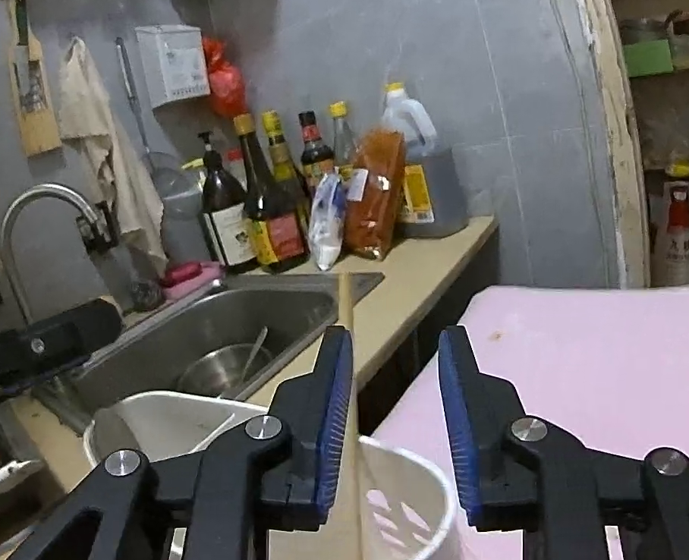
- What's the extra depth of the spot at x=179, y=202 beyond the spot at x=115, y=406? No need to be exact.
- 613 mm
- Tell me the distance between the spot at x=26, y=249 and the spot at x=115, y=406. No need to be exact.
- 582 mm
- What's the distance between the spot at x=278, y=306 and the spot at x=237, y=278? No need to be exact.
- 127 mm
- If I'm looking through this camera, how far away is the spot at x=299, y=106? No need to be exact.
- 880 mm
- What is the distance between the camera and the spot at x=237, y=278? No need to be exact.
- 823 mm
- Could you work out the distance between the spot at x=299, y=106 and the spot at x=179, y=202? No need to be exact.
- 302 mm
- Check whether the distance from the camera to the spot at x=278, y=306 is below 900 mm. (Y/N)
- Y
- Depth estimate for the spot at x=26, y=249, please. No need to be exact.
- 635 mm
